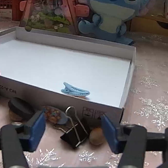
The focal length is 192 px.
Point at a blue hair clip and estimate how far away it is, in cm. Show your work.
Location: (75, 90)
Endpoints: (64, 87), (86, 96)
Apparent size = √((86 - 64)² + (96 - 87)²) = 24 px
True size ≈ 3.3 cm
Depth = focal length × true size / apparent size = 192 × 3.3 / 24 = 26.4 cm
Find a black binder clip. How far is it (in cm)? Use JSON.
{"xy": [76, 132], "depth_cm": 19.3}
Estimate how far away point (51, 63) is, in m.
0.36
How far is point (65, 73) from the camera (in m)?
0.33
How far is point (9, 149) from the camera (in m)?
0.07
